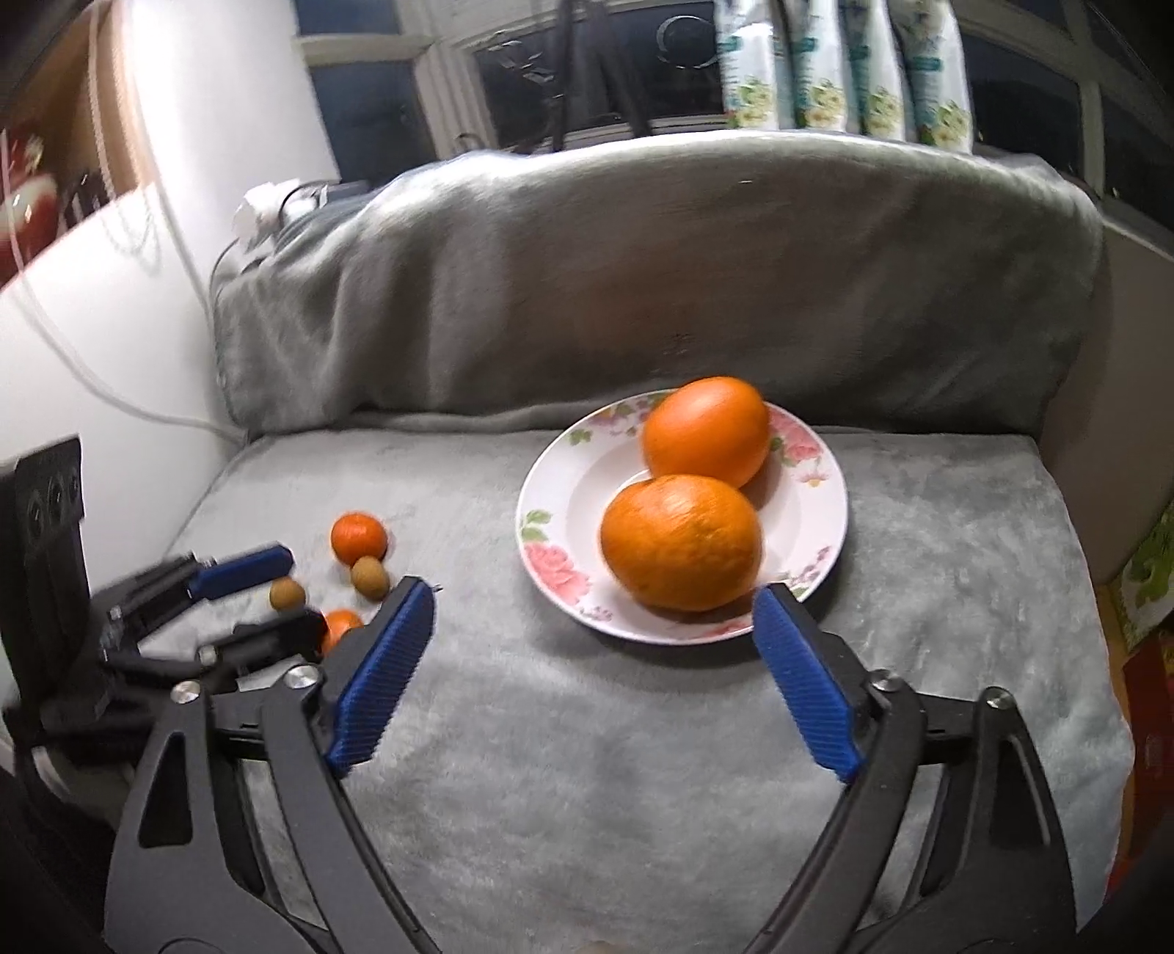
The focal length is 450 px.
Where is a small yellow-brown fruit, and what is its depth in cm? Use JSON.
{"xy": [368, 577], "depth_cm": 25.1}
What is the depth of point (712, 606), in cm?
17.4
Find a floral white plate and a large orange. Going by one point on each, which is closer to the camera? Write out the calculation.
Floral white plate: at (800, 494), depth ~ 23.0 cm
Large orange: at (682, 538), depth ~ 16.5 cm
Compare the depths: 16.5 < 23.0
Closer: large orange
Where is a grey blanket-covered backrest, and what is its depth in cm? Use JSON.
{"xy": [874, 282], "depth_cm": 21.2}
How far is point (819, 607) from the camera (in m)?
0.194
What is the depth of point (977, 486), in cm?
21.0
